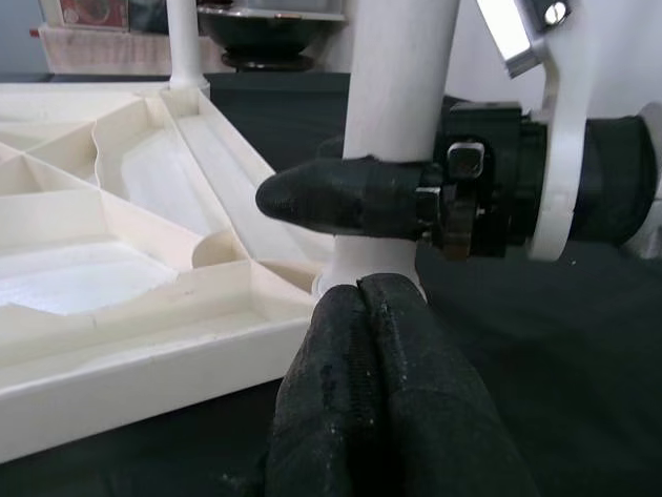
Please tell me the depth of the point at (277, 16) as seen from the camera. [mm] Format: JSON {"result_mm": 903}
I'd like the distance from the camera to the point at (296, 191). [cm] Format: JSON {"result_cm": 15.3}
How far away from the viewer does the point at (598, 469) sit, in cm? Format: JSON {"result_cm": 17.0}
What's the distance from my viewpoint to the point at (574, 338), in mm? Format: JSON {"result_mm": 233}
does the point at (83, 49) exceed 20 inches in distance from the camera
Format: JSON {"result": true}
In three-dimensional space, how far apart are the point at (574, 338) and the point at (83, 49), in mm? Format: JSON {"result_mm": 1238}
